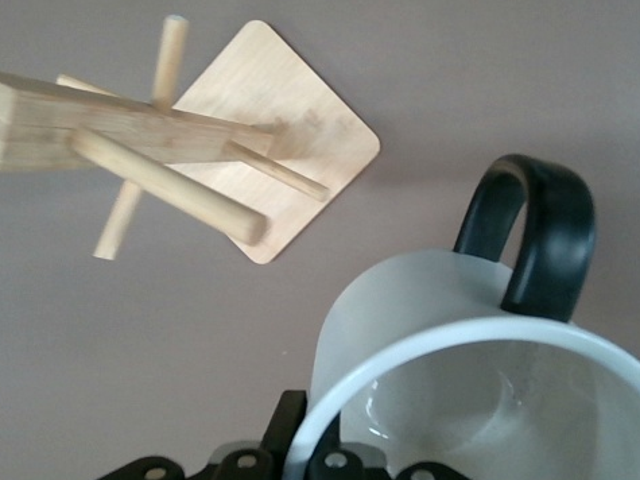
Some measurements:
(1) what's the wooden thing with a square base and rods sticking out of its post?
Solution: a wooden mug tree
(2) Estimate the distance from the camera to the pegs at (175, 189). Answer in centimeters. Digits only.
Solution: 16.1
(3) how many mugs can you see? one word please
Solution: one
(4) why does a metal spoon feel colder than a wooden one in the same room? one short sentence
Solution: metal conducts heat away from your hand faster than wood does.
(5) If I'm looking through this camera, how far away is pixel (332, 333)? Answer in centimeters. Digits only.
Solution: 14.3
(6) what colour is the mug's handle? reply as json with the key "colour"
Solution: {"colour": "black"}
